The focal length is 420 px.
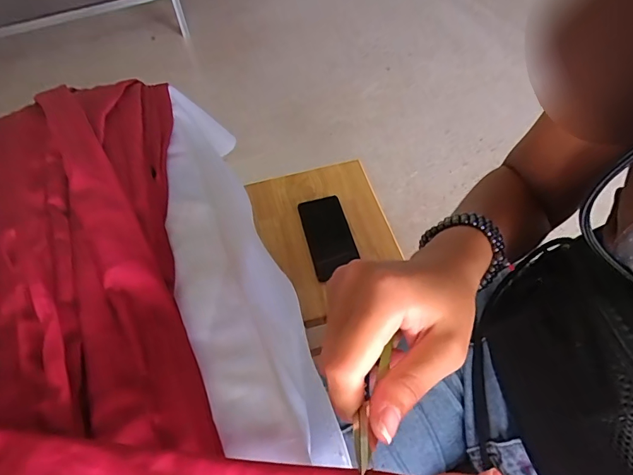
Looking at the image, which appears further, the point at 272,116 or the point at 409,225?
the point at 272,116

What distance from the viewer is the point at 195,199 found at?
0.368m

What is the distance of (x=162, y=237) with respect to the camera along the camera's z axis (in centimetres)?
32.4

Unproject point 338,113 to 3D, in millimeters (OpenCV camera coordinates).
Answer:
(82, -449, 1524)

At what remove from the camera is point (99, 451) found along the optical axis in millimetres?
192

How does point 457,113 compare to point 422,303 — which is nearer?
point 422,303

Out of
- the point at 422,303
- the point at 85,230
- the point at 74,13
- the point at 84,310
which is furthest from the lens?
the point at 74,13

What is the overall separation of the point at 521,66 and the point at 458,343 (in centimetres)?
176.5

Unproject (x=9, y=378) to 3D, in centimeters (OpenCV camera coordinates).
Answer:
(-17.1, 7.9, 24.0)

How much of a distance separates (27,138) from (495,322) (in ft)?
1.336

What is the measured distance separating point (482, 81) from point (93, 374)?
173.5 cm

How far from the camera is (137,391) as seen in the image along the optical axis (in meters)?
0.240

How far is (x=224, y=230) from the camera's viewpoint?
0.365 meters

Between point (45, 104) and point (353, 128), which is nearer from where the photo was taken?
point (45, 104)

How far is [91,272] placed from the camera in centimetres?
27.5

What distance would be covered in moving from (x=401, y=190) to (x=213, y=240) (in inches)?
41.34

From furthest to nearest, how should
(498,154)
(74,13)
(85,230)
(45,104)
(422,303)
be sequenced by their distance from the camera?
(74,13)
(498,154)
(45,104)
(85,230)
(422,303)

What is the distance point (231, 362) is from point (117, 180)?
0.160 metres

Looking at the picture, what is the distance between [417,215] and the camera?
1.271 m

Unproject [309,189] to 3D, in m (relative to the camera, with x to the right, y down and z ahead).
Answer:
(-0.012, -0.090, 0.785)

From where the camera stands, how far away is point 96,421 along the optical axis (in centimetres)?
22.4

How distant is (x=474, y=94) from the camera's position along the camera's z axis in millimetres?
1578

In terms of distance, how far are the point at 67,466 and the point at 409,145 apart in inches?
54.05
